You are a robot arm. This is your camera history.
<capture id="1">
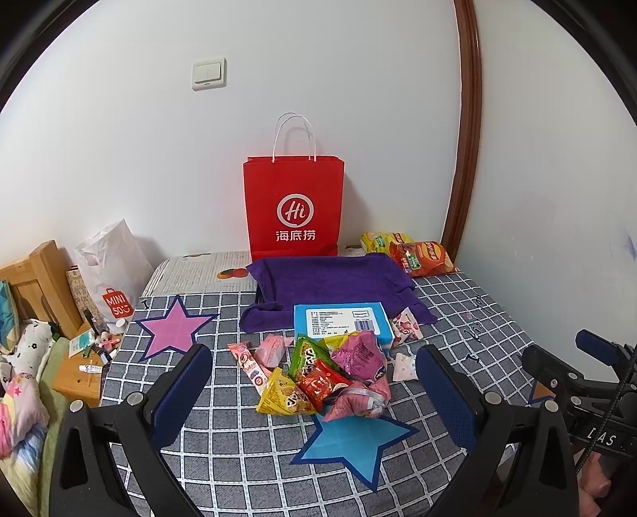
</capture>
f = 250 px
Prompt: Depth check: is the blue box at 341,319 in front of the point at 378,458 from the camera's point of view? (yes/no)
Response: no

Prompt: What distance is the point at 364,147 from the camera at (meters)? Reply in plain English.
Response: Close to 0.610 metres.

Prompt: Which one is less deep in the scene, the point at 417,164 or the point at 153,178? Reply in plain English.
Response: That's the point at 153,178.

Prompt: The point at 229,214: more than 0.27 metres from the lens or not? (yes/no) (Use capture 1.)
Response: yes

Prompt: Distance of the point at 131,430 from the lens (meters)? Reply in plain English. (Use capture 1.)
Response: Somewhere near 0.046 metres.

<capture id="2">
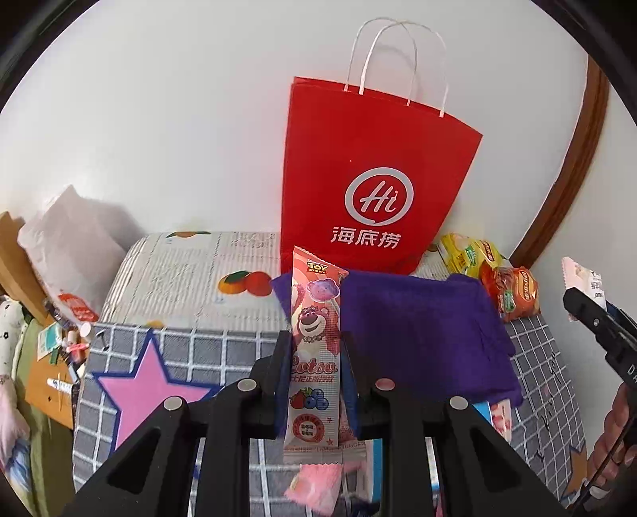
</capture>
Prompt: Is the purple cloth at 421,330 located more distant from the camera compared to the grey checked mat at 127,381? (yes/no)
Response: yes

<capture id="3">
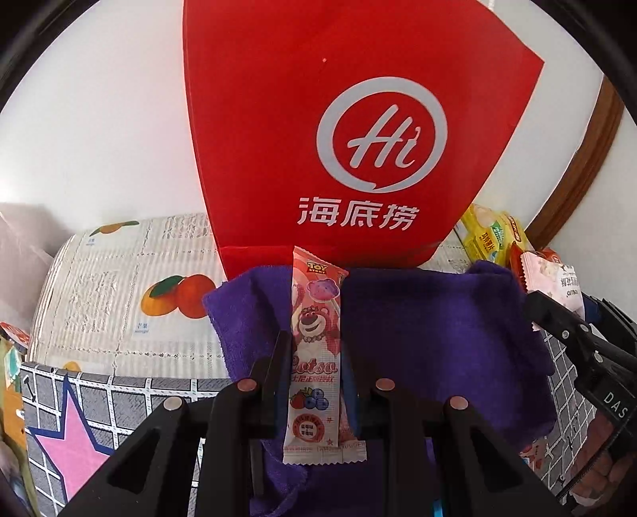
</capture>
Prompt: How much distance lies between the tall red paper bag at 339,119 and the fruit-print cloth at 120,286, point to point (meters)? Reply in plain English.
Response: Roughly 0.261 metres.

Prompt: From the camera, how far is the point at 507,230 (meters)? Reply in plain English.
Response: Its depth is about 0.279 metres.

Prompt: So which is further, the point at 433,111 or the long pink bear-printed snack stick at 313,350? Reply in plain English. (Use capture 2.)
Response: The farther one is the point at 433,111.

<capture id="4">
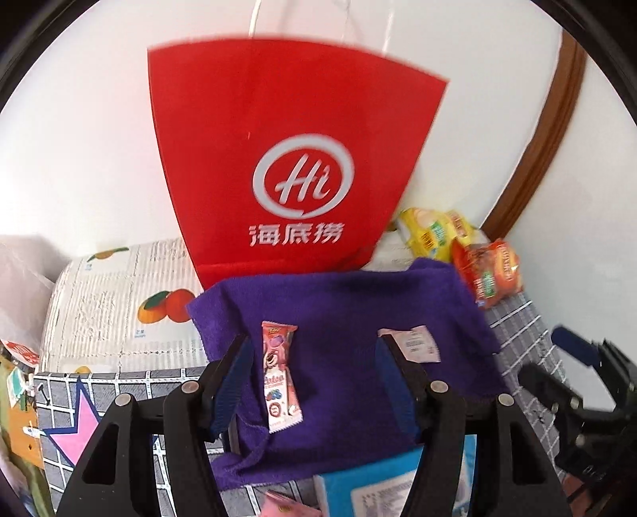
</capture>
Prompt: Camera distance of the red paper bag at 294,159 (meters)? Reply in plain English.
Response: The camera is 0.171 metres from the red paper bag at 294,159.

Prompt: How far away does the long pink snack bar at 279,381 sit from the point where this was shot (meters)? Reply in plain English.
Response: 0.202 metres or so.

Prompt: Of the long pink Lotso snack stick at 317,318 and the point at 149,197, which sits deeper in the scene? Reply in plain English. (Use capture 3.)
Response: That's the point at 149,197.

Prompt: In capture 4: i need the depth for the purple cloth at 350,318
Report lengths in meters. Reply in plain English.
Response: It's 0.288 metres away.

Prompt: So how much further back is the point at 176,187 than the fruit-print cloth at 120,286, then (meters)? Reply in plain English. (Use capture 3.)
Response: Estimated 0.041 metres.

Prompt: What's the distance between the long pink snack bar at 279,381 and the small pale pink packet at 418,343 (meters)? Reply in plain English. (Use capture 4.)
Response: It's about 0.166 metres.

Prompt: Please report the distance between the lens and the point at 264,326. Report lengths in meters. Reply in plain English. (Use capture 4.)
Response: It's 0.260 metres away.

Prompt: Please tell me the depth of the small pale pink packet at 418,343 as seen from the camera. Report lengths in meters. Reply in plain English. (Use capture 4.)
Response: 0.262 metres, roughly.

